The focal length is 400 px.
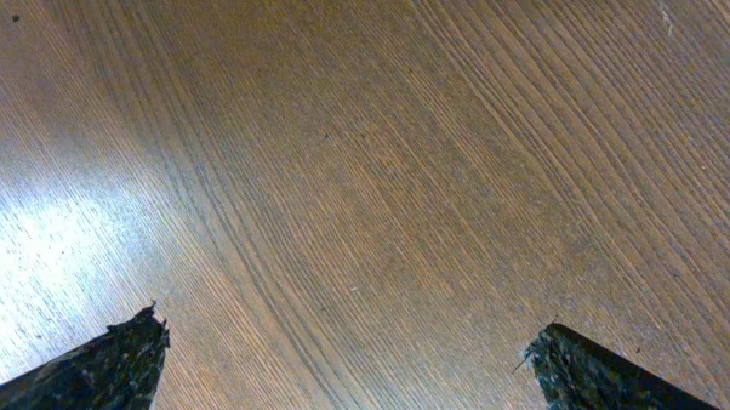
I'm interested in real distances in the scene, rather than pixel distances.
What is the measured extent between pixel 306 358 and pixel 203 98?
161 mm

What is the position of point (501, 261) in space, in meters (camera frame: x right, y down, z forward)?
(0.071, 0.029, 0.205)

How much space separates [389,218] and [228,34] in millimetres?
141

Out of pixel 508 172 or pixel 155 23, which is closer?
pixel 508 172

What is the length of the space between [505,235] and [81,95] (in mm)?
266

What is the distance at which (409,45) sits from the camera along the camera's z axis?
0.208 meters

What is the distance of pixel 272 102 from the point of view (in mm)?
221

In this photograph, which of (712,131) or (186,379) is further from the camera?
(186,379)

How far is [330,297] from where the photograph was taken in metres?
0.220

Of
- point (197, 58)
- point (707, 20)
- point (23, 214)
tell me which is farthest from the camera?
point (23, 214)

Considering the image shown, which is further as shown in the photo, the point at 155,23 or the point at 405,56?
the point at 155,23

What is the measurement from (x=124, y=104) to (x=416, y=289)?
20.6cm

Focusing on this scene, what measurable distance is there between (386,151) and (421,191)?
29mm

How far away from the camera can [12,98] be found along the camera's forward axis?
248 mm

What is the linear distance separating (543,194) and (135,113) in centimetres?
23.8

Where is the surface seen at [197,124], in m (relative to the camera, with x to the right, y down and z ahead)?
(-0.099, -0.047, 0.229)

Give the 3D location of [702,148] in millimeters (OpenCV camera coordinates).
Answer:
(161, -27, 189)

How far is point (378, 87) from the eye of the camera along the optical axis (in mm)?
212

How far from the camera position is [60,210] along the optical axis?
0.245 m

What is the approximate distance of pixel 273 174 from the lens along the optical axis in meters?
0.223

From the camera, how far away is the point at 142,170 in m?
0.235

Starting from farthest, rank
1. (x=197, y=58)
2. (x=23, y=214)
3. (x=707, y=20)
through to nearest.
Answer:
(x=23, y=214) → (x=197, y=58) → (x=707, y=20)

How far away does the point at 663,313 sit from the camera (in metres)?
0.194
